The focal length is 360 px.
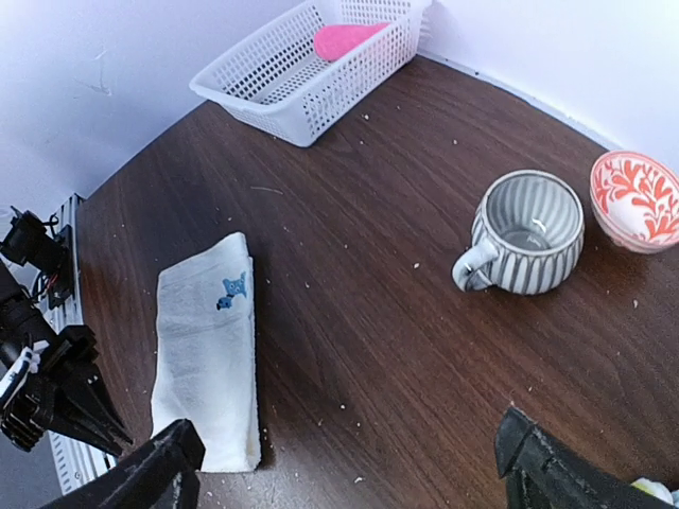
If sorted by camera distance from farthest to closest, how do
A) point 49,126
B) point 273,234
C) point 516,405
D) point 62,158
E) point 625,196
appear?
point 62,158
point 49,126
point 273,234
point 625,196
point 516,405

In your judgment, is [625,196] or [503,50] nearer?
[625,196]

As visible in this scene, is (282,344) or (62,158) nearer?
(282,344)

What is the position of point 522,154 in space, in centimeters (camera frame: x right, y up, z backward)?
(21.2, 11.7, -38.4)

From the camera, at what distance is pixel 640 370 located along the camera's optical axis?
0.231m

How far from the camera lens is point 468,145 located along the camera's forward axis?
1.350ft

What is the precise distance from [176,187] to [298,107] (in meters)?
0.259

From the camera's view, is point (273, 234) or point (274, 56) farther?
point (274, 56)

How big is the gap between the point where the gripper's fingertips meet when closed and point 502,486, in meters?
0.223

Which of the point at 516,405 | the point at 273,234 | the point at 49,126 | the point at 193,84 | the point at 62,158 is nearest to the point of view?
the point at 516,405

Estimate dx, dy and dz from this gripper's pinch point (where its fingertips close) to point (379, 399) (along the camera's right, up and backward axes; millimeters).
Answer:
(28, -72, -199)

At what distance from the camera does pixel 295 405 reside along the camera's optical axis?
30.6 centimetres

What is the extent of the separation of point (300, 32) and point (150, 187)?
1.300ft

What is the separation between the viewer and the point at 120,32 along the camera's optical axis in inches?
20.72

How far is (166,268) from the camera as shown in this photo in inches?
17.43

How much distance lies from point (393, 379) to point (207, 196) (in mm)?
364

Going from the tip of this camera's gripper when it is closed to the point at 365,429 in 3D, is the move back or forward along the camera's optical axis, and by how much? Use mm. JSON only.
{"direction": "forward", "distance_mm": 188}

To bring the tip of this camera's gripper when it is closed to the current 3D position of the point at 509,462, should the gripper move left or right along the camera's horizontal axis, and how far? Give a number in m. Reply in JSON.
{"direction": "right", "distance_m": 0.046}

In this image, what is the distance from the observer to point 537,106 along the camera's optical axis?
419 mm

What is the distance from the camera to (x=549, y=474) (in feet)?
0.210

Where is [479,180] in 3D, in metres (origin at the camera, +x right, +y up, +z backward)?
(0.151, 0.080, -0.380)

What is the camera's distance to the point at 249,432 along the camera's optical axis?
0.970 feet

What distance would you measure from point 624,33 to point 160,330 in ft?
2.059

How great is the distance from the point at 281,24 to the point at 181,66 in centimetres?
25.8

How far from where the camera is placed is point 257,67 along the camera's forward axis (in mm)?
566

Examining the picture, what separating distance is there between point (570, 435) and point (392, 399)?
6.21 inches

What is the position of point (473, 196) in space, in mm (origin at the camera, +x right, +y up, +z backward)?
(140, 61, -372)
